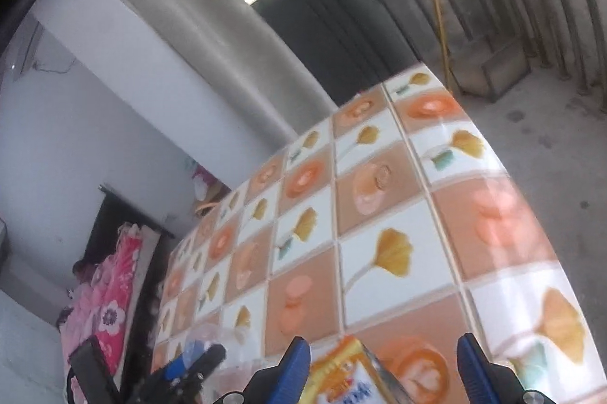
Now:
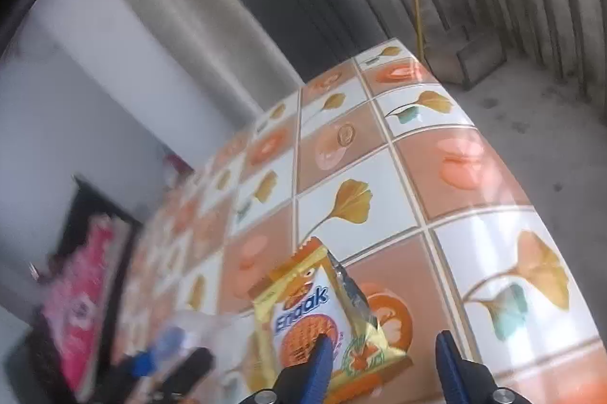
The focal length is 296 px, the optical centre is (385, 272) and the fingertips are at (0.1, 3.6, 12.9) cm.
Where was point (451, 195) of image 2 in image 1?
[486, 253]
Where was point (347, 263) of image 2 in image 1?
[390, 317]
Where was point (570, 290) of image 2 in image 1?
[585, 344]
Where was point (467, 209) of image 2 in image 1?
[500, 269]
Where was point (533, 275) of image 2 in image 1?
[555, 333]
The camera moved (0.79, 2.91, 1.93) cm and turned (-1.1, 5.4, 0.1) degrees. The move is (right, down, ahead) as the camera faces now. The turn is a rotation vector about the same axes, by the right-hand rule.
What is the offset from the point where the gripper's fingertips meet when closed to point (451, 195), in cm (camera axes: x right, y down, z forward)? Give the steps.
In image 1: (486, 253)
Lens distortion: small
Without the rotation = (486, 253) rotated by (1.1, -5.4, -0.1) degrees = (456, 248)
Disparity in y = 248 - 195 = 53 px
Pixels from centre = 248 - 272 = -24 px
Depth = (focal length · move down - pixels from centre · move ahead) / disparity = (296 · 2.91 - (-24) · 1.93) / 53 = (861.36 - (-46.32)) / 53 = 907.68 / 53 = 17.1 cm
Right of the camera ≈ 4.0 cm
Down from the camera ≈ -4.7 cm
Offset = (right, down, depth) - fingertips = (4.0, -4.7, 17.1) - (0.1, 3.6, 12.9) = (3.9, -8.3, 4.2) cm
Between the fingers? no
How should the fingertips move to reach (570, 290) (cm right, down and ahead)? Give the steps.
In image 1: (585, 344)
Lens distortion: too large to triangulate
Depth ≈ 12.3 cm
Right of the camera ≈ 9.0 cm
Down from the camera ≈ 0.9 cm
Offset = (right, down, depth) - fingertips = (9.0, 0.9, 12.3) - (0.1, 3.6, 12.9) = (8.9, -2.7, -0.6) cm
Between the fingers? no
